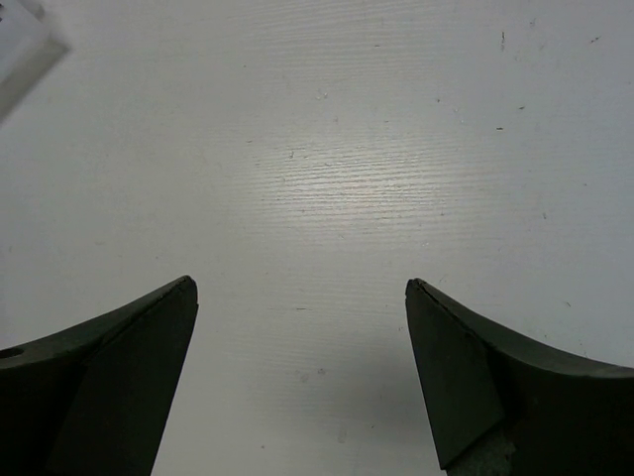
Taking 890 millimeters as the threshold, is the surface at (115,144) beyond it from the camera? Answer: No
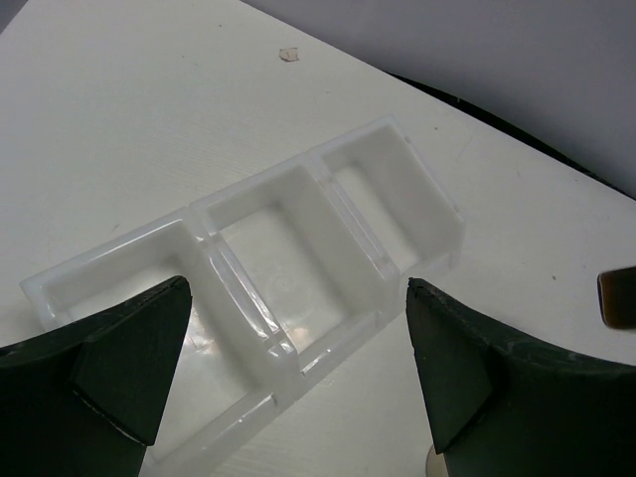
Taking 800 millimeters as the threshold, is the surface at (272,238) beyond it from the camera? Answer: No
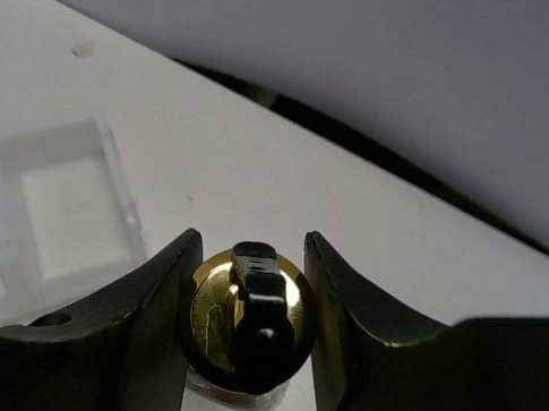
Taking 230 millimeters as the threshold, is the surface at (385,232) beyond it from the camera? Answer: Yes
